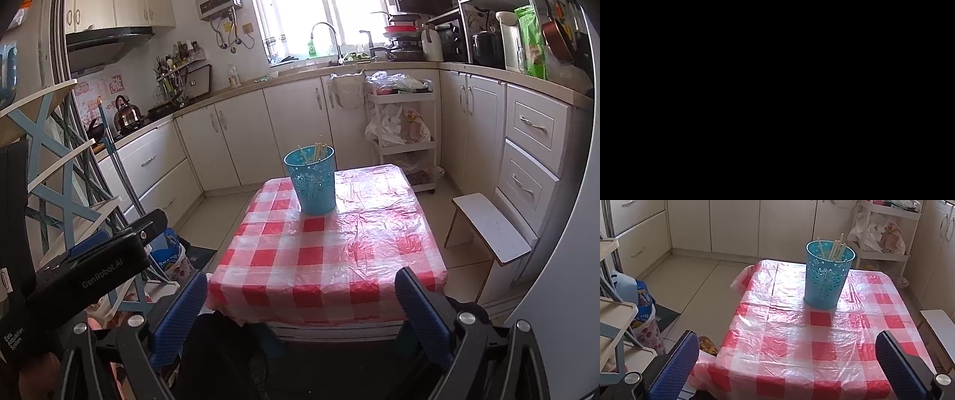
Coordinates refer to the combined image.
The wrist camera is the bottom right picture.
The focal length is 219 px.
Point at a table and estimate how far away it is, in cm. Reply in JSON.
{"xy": [809, 351], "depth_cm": 46.3}
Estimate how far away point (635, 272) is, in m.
1.215
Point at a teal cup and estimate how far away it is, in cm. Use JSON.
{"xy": [827, 276], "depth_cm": 54.4}
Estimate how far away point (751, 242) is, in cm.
156.3
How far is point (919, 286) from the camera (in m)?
1.263
